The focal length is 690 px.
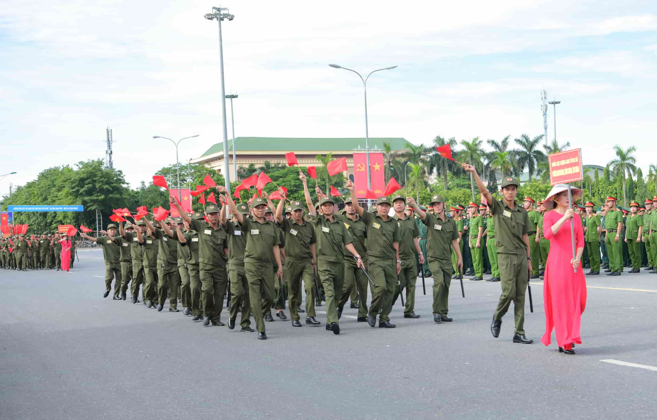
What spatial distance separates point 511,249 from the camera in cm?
806

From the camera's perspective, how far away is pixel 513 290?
26.0ft

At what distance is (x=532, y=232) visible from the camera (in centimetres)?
834

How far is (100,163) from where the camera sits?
7256 cm

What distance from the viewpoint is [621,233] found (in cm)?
1756

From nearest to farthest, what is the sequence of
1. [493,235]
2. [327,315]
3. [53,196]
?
[327,315] < [493,235] < [53,196]

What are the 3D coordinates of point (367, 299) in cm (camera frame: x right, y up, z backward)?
(79, -180, -1379)

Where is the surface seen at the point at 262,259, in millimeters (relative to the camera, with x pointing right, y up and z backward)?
(-925, -685, -9594)

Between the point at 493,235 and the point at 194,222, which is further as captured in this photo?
the point at 493,235

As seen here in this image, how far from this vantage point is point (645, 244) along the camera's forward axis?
1741 cm

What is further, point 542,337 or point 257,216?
point 257,216

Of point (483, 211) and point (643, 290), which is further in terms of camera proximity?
point (483, 211)

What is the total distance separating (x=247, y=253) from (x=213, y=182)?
1496 millimetres

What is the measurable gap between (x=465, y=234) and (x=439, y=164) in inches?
2346

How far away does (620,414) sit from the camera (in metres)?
5.01

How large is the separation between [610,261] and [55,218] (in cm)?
7004

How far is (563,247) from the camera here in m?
7.33

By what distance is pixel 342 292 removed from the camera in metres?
10.6

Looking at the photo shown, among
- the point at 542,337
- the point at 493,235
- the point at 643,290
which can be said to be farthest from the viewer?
the point at 493,235

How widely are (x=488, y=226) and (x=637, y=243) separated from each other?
3937mm

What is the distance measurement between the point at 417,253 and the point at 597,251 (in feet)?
20.4

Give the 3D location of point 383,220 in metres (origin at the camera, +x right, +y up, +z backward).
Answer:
(0.80, -0.16, -10.10)

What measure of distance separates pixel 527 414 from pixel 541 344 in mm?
2902
